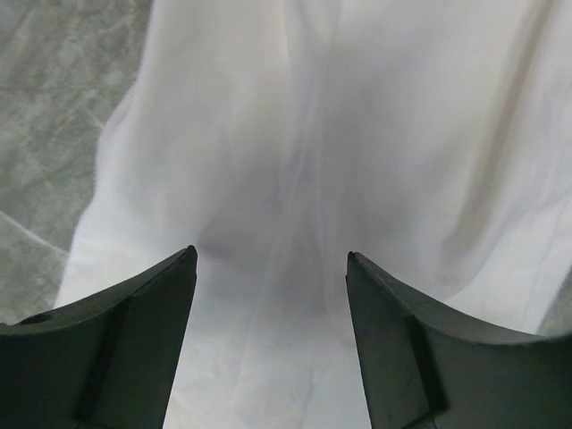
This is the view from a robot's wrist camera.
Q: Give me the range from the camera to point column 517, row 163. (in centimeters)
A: 17.7
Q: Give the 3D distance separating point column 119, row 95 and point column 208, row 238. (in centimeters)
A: 7.9
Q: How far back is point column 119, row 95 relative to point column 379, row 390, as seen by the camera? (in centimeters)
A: 6.2
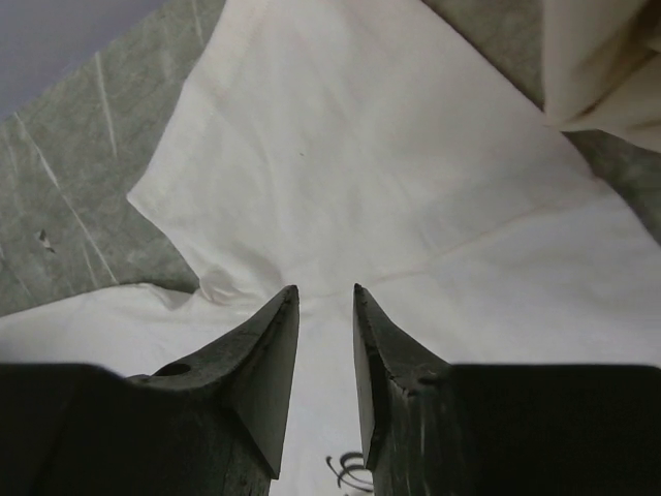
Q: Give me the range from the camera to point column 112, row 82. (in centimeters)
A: 25.5
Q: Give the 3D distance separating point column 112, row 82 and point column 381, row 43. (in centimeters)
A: 17.5
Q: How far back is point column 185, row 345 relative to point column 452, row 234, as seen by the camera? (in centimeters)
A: 8.4
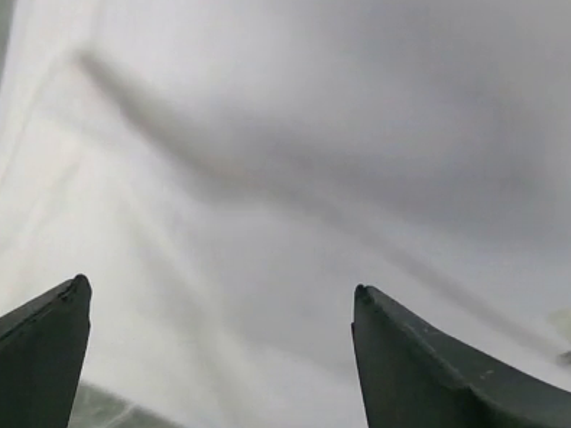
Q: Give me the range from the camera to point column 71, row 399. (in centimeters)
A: 13.2
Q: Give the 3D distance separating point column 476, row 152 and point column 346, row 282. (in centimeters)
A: 7.0
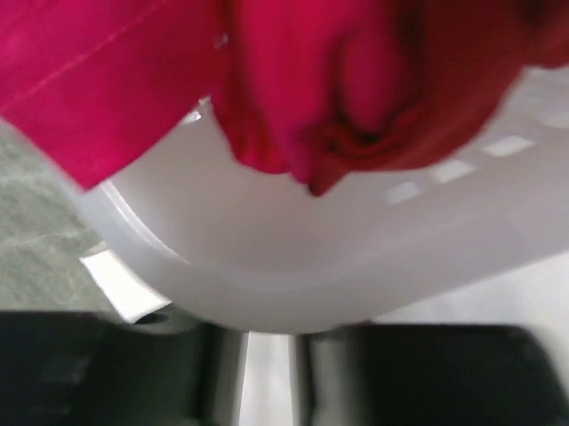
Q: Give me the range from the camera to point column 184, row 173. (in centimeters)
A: 7.7
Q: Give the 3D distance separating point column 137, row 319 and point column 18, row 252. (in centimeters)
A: 18.9
